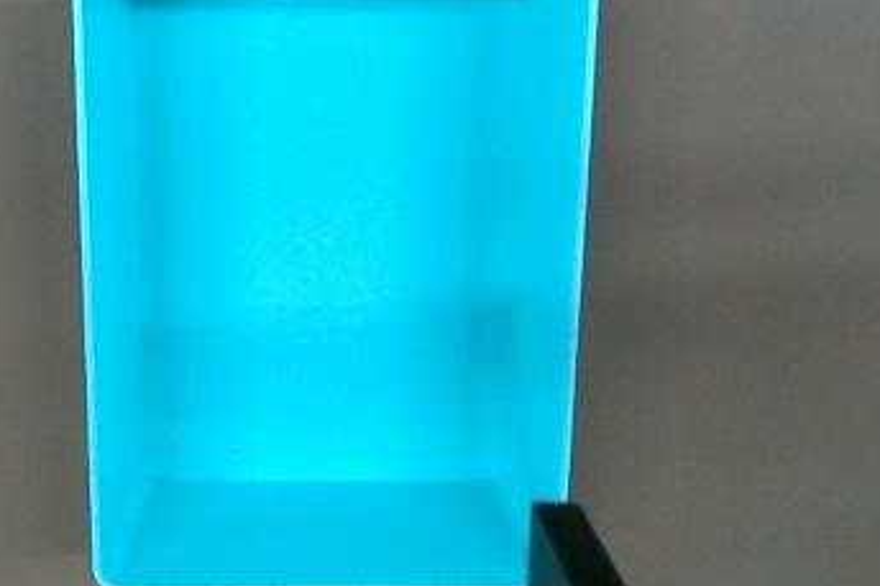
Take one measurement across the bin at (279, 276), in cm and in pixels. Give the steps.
Actual span ≈ 24.2 cm
Edge pixels: (83, 276), (581, 276)
Span in pixels = 581 - 83 = 498 px
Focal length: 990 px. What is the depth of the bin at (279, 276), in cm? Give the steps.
Depth = focal length × actual span / span in pixels = 990 × 24.2 / 498 = 48.1 cm
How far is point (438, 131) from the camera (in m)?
0.56
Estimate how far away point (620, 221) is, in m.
0.57
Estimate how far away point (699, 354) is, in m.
0.58
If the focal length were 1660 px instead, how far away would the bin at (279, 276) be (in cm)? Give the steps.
Depth = focal length × actual span / span in pixels = 1660 × 24.2 / 498 = 80.7 cm
